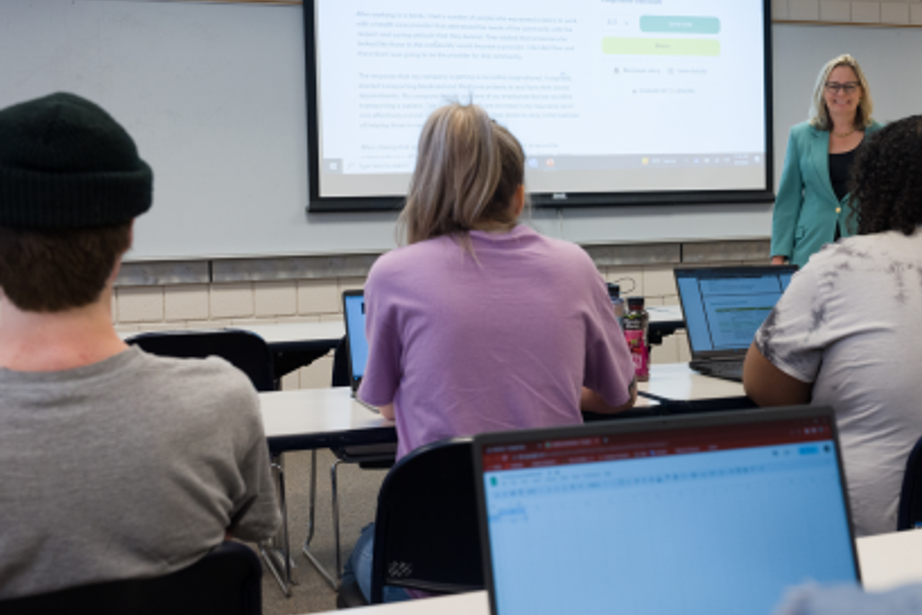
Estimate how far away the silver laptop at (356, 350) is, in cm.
238.1
